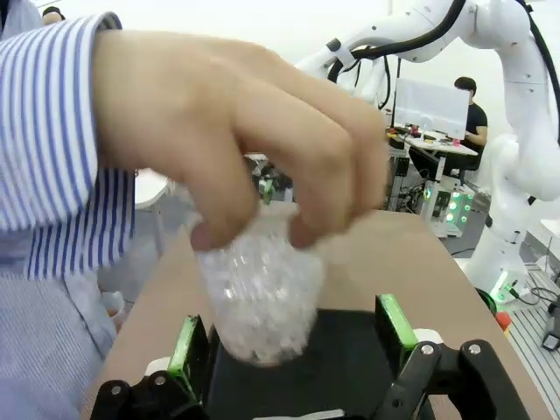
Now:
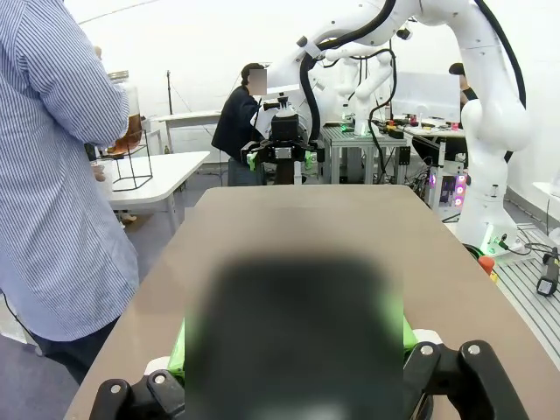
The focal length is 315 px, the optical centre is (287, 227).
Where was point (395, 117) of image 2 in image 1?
[395, 125]
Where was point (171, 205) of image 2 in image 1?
[155, 205]
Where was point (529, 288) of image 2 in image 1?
[534, 339]
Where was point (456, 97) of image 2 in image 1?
[462, 114]
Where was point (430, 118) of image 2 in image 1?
[432, 131]
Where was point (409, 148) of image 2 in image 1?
[407, 159]
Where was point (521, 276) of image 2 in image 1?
[526, 325]
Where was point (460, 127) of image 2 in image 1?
[463, 144]
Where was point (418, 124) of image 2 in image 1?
[420, 136]
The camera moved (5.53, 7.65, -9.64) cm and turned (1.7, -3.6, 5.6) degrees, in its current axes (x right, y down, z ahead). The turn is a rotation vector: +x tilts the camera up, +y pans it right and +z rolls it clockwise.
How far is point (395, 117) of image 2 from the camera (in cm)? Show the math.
In image 1: (395, 125)
Lens distortion: too large to triangulate
Estimated depth ≈ 268.6 cm
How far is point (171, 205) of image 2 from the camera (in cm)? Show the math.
In image 1: (155, 205)
Lens distortion: too large to triangulate
Estimated depth ≈ 96.1 cm
